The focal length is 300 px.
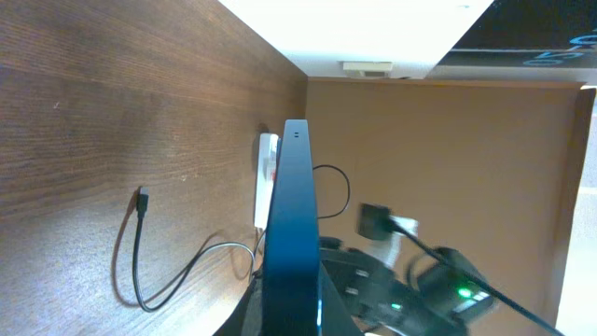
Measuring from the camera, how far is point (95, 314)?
284 mm

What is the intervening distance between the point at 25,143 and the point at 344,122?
0.874 m

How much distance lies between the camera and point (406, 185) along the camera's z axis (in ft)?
3.195

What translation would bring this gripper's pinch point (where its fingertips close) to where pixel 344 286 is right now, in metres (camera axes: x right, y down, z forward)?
(0.050, 0.092, 0.230)

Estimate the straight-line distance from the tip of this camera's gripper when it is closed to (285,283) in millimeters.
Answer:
28

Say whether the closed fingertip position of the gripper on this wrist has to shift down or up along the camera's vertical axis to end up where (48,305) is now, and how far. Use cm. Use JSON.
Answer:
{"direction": "down", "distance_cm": 7.6}

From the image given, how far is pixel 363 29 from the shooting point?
0.521 metres

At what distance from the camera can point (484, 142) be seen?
2.992 feet

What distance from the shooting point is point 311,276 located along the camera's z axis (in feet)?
0.227

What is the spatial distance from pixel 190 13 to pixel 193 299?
397 mm

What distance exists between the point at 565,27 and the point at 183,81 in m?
0.741

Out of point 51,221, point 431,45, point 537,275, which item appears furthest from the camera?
point 537,275

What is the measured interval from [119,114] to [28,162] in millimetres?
90

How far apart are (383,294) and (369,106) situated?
2.460ft

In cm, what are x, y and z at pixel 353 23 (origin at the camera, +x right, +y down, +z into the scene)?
(8.9, -23.9, 49.8)

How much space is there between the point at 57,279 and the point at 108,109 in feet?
0.493

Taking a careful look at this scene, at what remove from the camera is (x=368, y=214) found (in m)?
0.402

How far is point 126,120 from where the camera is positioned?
0.979ft

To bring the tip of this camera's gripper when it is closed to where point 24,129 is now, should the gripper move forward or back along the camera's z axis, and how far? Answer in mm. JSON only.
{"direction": "forward", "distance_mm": 117}

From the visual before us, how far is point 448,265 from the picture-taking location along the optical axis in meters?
0.349

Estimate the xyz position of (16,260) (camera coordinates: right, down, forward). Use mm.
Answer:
(-203, 66, 215)

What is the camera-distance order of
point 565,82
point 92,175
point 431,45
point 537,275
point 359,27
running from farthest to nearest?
point 537,275 → point 565,82 → point 431,45 → point 359,27 → point 92,175

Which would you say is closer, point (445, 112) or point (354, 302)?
point (354, 302)

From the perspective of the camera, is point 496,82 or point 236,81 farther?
point 496,82

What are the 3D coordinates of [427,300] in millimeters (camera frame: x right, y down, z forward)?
(153, 156, 357)

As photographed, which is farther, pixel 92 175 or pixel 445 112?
pixel 445 112

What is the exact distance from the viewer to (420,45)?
0.594 metres
